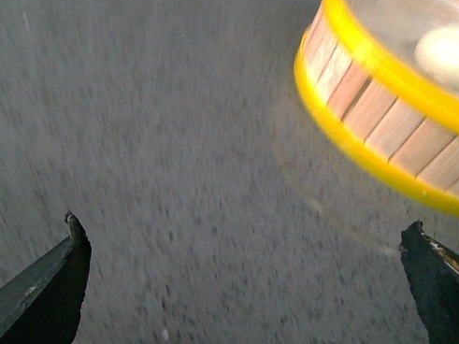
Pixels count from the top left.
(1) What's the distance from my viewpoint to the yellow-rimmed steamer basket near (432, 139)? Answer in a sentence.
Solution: The yellow-rimmed steamer basket has a depth from the camera of 19.8 cm.
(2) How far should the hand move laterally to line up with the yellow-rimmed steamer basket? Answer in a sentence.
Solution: The TCP must translate sideways to align with the yellow-rimmed steamer basket, by 11.1 cm right.
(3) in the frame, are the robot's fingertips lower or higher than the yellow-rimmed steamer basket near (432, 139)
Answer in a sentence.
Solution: In the frame, the robot's fingertips appear lower than the yellow-rimmed steamer basket near (432, 139).
